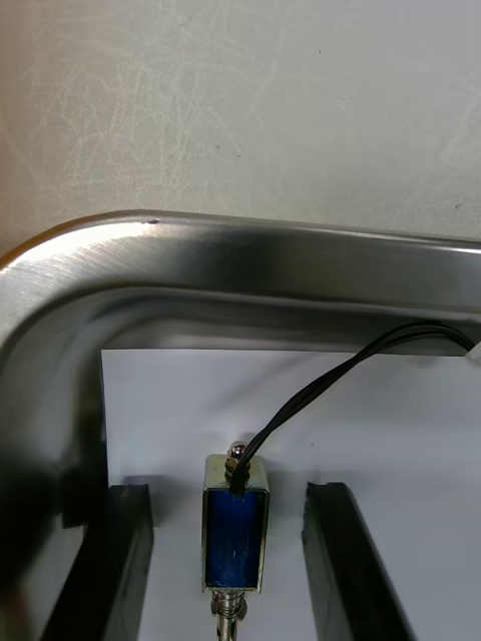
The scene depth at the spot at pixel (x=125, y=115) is 86 millimeters.
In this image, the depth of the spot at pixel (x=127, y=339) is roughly 92 millimeters.
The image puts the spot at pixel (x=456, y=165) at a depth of 92 millimeters.
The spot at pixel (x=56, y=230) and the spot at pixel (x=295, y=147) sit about 56 millimeters from each other.
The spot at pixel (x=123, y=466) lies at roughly 100 millimeters from the camera.
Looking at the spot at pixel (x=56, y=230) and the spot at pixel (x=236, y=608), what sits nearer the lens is the spot at pixel (x=56, y=230).
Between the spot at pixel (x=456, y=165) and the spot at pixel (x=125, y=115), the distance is 77 millimeters.
